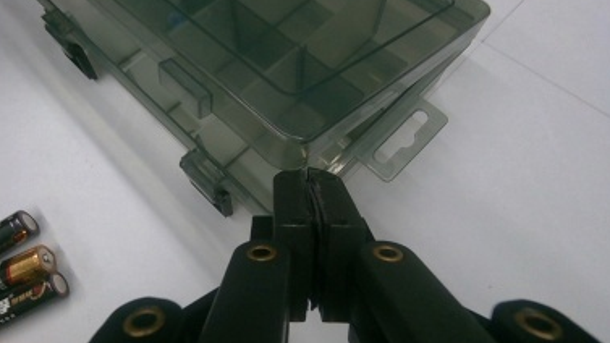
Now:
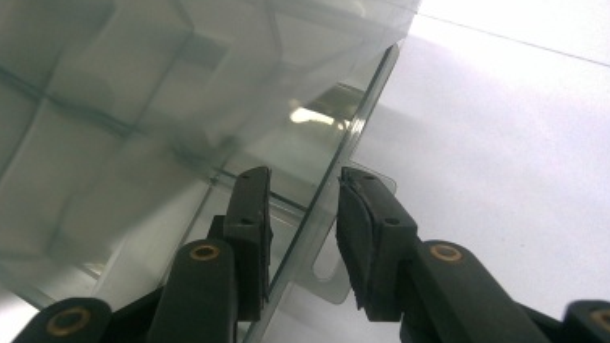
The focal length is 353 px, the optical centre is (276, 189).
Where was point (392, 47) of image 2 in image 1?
[457, 59]
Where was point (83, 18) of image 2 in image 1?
out of view
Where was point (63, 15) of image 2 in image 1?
out of view
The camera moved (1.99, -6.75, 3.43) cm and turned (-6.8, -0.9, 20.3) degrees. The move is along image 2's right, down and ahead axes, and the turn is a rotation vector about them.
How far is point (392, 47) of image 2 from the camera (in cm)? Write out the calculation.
Same point in image 1: (457, 59)
Lens distortion: small
With the camera's turn undone = (457, 59) rotated by (6.8, 0.9, -20.3) degrees = (408, -53)
Shift in y = -53 - 47 = -100 px
Pixels from centre = -53 - 189 = -242 px
Depth = (focal length * move down - pixels from centre * move ahead) / shift = (353 * (-6.75) - (-242) * 3.43) / (-100) = (-2382.75 - (-830.06)) / (-100) = -1552.69 / (-100) = 15.5 cm
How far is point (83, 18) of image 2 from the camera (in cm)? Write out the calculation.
Same point in image 1: out of view, so can't triangulate
Depth ~ 18.1 cm
